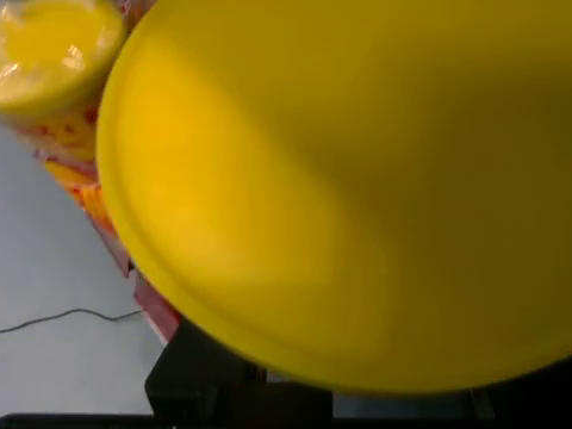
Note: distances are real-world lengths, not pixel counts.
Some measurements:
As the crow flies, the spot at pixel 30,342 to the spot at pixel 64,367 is 6cm.
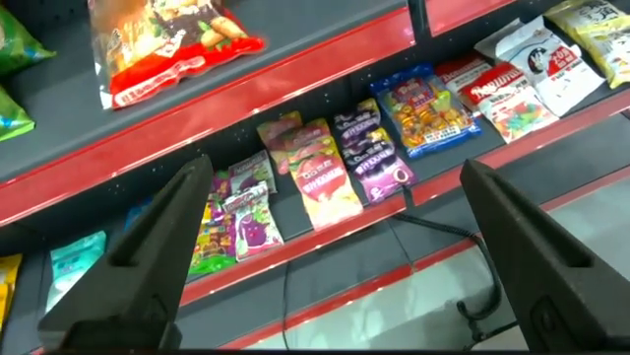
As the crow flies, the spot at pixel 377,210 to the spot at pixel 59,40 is 60cm.
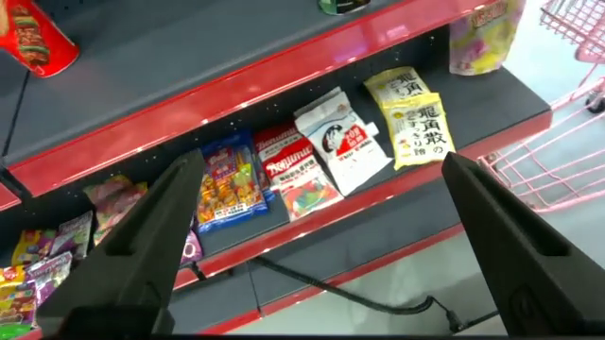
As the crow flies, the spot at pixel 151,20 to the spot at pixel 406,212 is 89cm.
